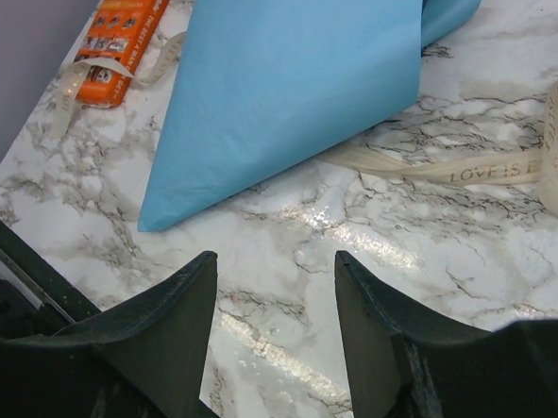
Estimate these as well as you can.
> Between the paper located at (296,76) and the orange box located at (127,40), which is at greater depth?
the orange box
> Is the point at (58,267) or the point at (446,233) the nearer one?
the point at (446,233)
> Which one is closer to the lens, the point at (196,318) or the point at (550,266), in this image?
the point at (196,318)
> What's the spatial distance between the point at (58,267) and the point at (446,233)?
about 43.7 cm
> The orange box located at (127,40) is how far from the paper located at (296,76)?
about 30.9 cm
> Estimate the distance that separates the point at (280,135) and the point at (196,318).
about 21.5 cm
